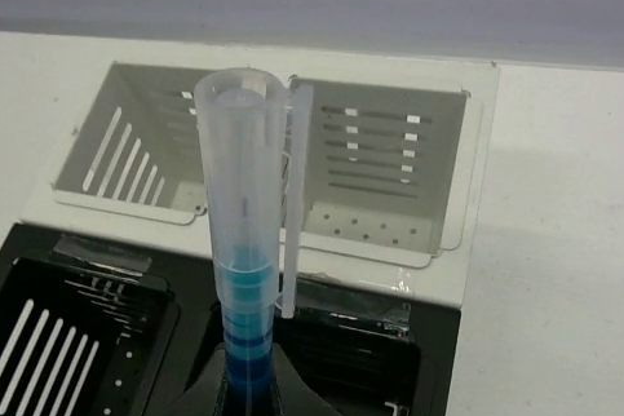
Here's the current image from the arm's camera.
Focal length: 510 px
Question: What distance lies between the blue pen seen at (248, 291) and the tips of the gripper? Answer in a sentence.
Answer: The gap between the jaw tips and the blue pen seen at (248, 291) is about 4.7 centimetres.

